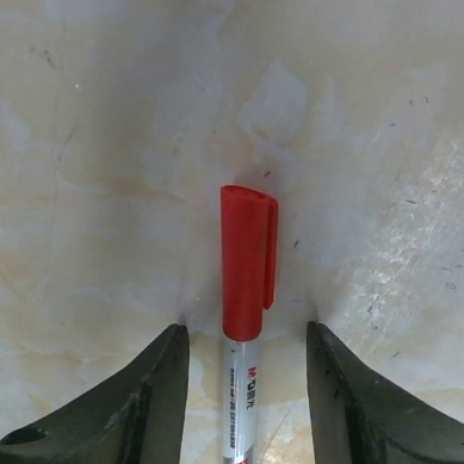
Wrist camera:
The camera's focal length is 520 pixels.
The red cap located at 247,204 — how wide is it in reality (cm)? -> about 1.4 cm
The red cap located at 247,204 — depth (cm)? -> about 12.4 cm
